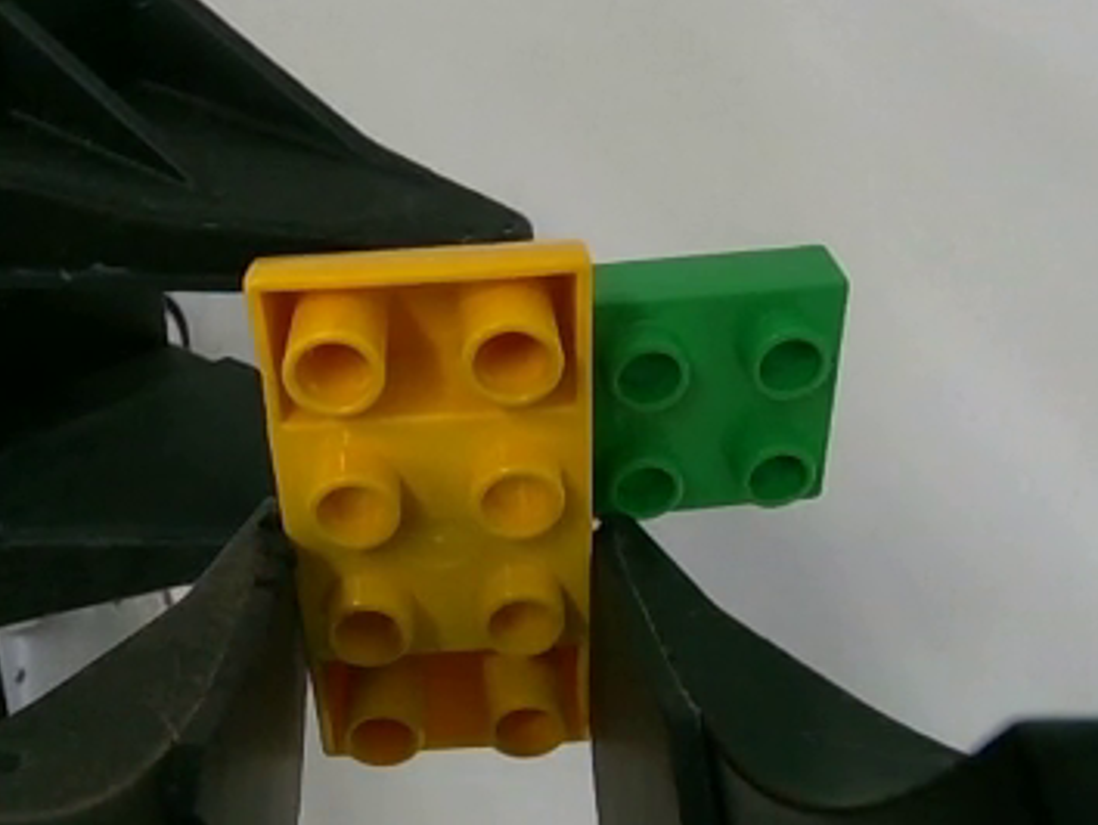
<question>Not the length, the width: how wide is the yellow lego at pixel (429, 370)?</question>
<answer>About 3.1 cm, judging by the image.</answer>
<question>How far is the yellow lego at pixel (429, 370) from me, looking through this camera?</question>
<answer>11.9 cm, roughly.</answer>
